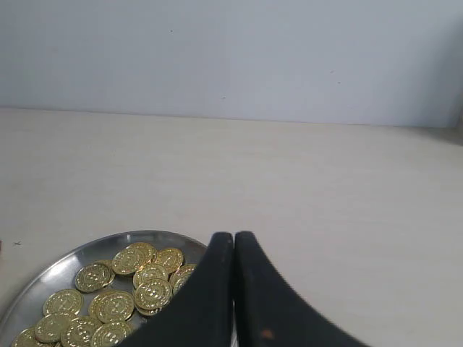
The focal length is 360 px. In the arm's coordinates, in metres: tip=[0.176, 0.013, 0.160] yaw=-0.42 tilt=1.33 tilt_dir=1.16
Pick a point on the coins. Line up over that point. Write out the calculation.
Coins: pixel (137, 282)
Going straight down, the gripper lands: below the picture
Gap right in the picture ≈ -0.091 m
Gap up in the picture ≈ 0.142 m
Picture right, in the arm's axes = (cos(yaw), sin(yaw)) = (cos(-0.42), sin(-0.42)) = (0.913, -0.408)
Picture up, in the arm's axes = (-sin(yaw), cos(yaw)) = (0.408, 0.913)
Move = gap right * picture right + gap up * picture up = -0.091 * (0.913, -0.408) + 0.142 * (0.408, 0.913) = (-0.025, 0.167) m
Goal = tip + move = (0.176, 0.013) + (-0.025, 0.167) = (0.151, 0.180) m
Length of the move = sqrt((-0.025)^2 + 0.167^2) = 0.169 m
Already lined up (within 0.02 m)? 0.169 >= 0.02, so no
